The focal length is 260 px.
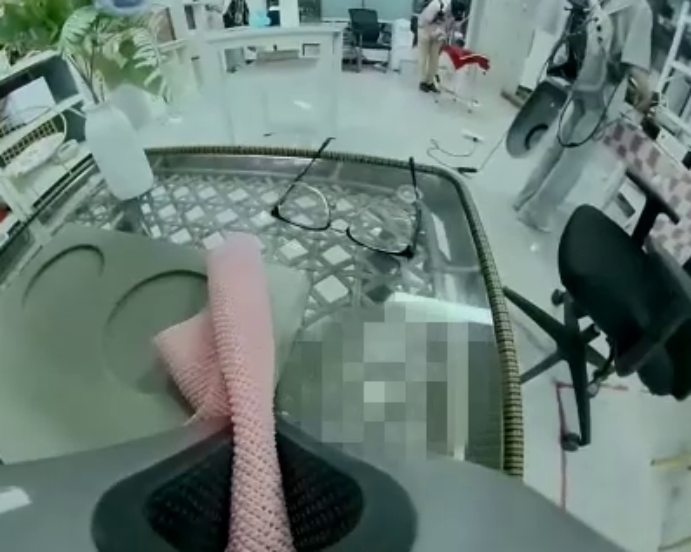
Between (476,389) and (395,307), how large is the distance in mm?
90

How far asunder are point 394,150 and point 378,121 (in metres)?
0.583

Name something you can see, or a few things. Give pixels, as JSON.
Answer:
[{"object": "box", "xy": [53, 338]}, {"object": "cloth", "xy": [239, 338]}]

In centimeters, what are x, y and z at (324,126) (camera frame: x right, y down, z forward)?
(-11.7, -122.3, 202.0)

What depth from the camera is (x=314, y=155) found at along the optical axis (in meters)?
0.351

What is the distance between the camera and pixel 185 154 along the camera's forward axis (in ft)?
1.137

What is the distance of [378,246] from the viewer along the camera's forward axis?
269 mm

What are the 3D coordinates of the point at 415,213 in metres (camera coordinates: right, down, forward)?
(0.081, -0.070, 0.307)

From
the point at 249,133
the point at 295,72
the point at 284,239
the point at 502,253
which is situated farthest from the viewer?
the point at 249,133

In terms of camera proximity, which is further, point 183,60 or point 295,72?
point 183,60

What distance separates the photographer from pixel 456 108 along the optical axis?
2785mm

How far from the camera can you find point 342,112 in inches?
89.94

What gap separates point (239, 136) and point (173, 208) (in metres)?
1.969

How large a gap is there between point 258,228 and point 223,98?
1.298m

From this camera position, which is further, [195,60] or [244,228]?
[195,60]

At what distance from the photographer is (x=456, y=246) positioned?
0.933 ft

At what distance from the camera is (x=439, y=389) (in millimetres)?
191

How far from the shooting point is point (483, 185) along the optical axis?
5.581ft
